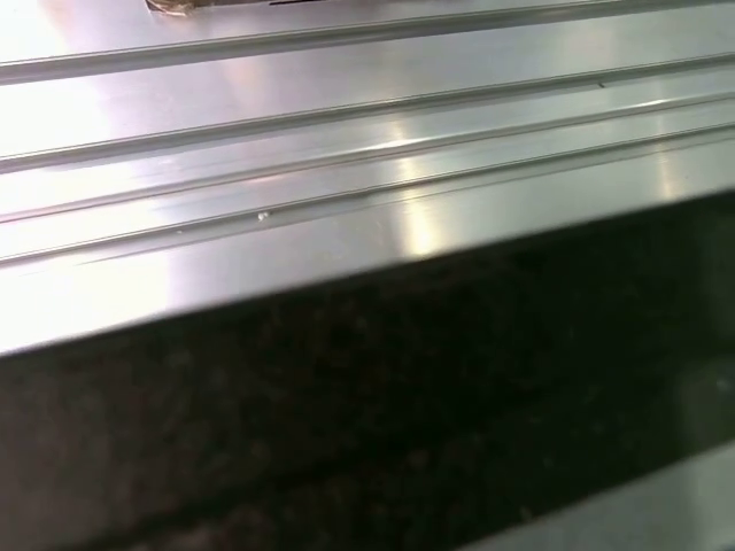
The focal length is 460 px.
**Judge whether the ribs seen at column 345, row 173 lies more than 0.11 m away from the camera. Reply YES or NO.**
YES

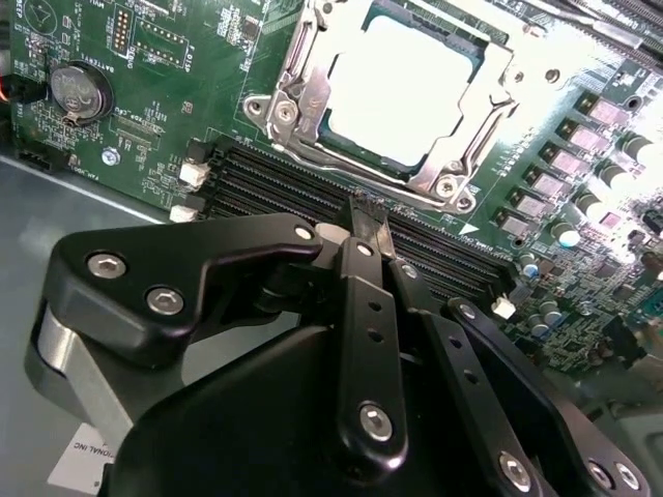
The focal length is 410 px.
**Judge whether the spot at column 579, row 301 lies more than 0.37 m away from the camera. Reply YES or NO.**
NO

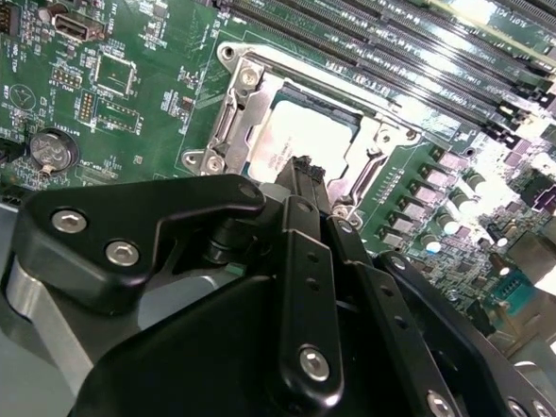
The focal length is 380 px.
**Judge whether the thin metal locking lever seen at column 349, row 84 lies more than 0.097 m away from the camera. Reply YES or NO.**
YES

